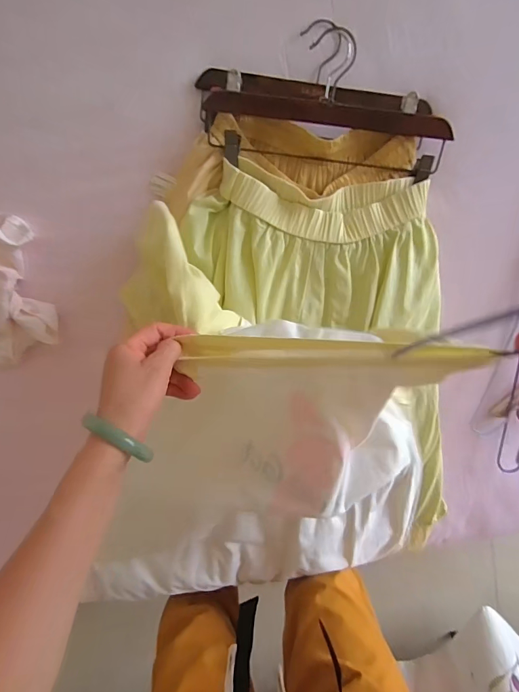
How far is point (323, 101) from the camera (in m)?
0.466
